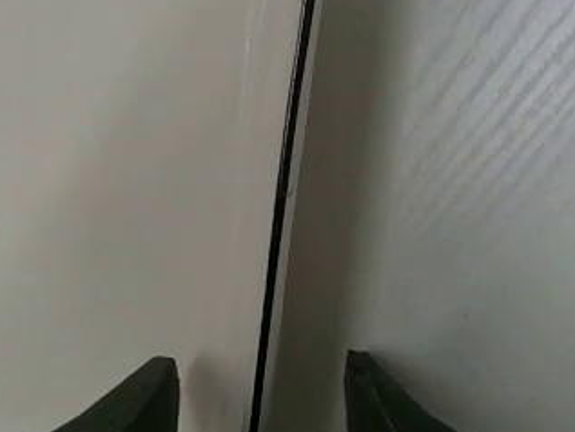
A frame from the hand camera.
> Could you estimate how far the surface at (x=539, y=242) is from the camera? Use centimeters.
I'd estimate 13.0 centimeters.
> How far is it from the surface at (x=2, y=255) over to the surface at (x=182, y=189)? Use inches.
Around 2.6 inches, point to point.
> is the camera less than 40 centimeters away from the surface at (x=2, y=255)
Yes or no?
yes
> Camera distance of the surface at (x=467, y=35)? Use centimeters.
Roughly 13.4 centimeters.
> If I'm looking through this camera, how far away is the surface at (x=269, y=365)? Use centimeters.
The surface at (x=269, y=365) sits about 16.0 centimeters away.
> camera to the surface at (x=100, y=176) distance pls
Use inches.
It's roughly 7.0 inches from the lens.
